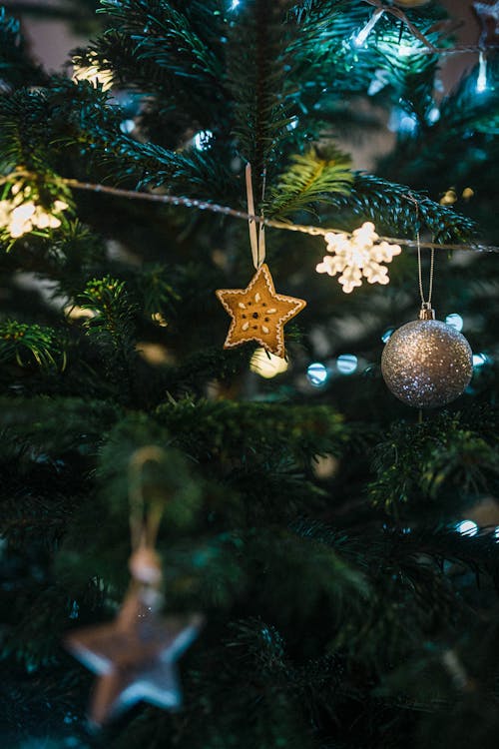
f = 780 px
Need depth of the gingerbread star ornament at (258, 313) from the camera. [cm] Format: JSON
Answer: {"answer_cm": 51.9}
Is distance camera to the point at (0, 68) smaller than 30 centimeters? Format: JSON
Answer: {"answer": false}
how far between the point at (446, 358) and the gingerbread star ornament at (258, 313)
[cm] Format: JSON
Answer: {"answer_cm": 12.5}
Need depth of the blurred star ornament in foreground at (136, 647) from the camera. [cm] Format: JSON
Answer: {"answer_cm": 35.9}
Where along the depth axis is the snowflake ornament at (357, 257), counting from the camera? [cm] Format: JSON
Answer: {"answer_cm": 51.0}
